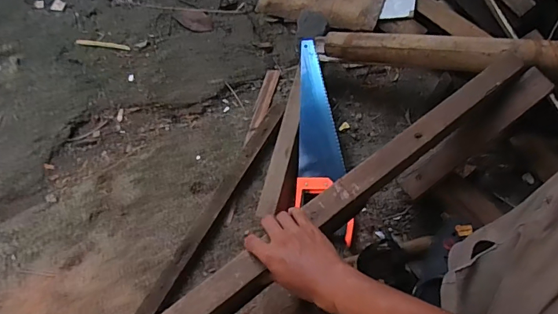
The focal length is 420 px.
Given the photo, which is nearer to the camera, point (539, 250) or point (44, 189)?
point (539, 250)

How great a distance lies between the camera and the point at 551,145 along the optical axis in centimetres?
78.1

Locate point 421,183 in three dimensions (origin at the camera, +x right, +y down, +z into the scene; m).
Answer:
(0.275, 0.052, 0.792)

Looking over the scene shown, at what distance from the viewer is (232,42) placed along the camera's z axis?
1090 mm

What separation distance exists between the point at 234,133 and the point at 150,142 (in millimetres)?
194

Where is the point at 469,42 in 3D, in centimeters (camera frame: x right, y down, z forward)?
(35.7, -21.4, 75.3)

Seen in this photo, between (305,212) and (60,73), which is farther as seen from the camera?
(60,73)

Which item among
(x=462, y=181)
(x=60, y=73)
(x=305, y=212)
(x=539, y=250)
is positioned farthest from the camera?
(x=60, y=73)

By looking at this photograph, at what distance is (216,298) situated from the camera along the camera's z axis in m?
0.55

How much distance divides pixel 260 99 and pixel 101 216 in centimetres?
41.6

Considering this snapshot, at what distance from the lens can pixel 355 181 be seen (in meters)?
0.61

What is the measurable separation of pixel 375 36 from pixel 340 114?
19.5 centimetres

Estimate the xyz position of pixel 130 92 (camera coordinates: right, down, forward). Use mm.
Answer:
(-354, -157, 1062)

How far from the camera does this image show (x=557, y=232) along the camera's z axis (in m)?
0.35

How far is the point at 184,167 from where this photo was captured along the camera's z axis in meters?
0.93

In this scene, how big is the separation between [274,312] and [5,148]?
0.72m

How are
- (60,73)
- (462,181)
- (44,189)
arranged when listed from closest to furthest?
(462,181) < (44,189) < (60,73)

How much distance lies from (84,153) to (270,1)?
58.9cm

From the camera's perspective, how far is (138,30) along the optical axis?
1135 mm

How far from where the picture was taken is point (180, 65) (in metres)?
1.08

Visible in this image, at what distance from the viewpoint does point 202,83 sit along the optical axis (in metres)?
1.04

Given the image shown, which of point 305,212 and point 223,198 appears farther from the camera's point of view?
point 223,198

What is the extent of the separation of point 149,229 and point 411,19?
737mm
